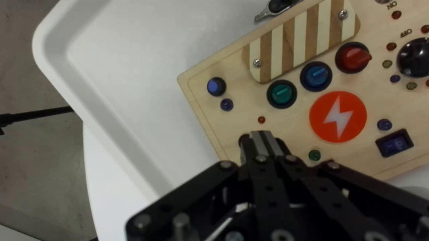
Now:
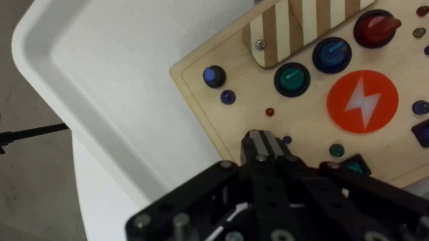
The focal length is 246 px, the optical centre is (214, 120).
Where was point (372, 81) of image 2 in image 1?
[347, 100]
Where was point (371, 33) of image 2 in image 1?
[349, 62]
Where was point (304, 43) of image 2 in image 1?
[294, 65]
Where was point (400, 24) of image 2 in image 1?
[371, 58]
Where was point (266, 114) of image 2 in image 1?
[258, 121]
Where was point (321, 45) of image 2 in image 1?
[308, 68]
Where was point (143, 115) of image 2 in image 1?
[149, 112]
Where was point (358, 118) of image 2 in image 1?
[333, 130]
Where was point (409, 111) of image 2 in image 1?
[374, 127]
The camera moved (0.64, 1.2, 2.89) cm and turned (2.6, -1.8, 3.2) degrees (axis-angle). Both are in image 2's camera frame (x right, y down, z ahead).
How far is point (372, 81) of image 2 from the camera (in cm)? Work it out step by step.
Match in image 1: (347, 100)
Lens distortion: small
Without the rotation = (347, 100) rotated by (-2.6, 1.8, -3.2) degrees = (356, 103)
Parallax in y = 103 − 81 = 22 px
Pixels from centre = 103 − 120 = -17 px
Depth = (focal length × move down − pixels from centre × move ahead) ÷ parallax = (246 × 1.2 − (-17) × 2.89) ÷ 22 = (295.2 − (-49.13)) ÷ 22 = 344.33 ÷ 22 = 15.7 cm
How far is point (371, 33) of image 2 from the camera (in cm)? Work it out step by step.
Match in image 1: (349, 62)
Lens distortion: small
Without the rotation = (349, 62) rotated by (-2.6, 1.8, -3.2) degrees = (355, 65)
Parallax in y = 65 − 33 = 32 px
Pixels from centre = 65 − 120 = -55 px
Depth = (focal length × move down − pixels from centre × move ahead) ÷ parallax = (246 × 1.2 − (-55) × 2.89) ÷ 32 = (295.2 − (-158.95)) ÷ 32 = 454.15 ÷ 32 = 14.2 cm
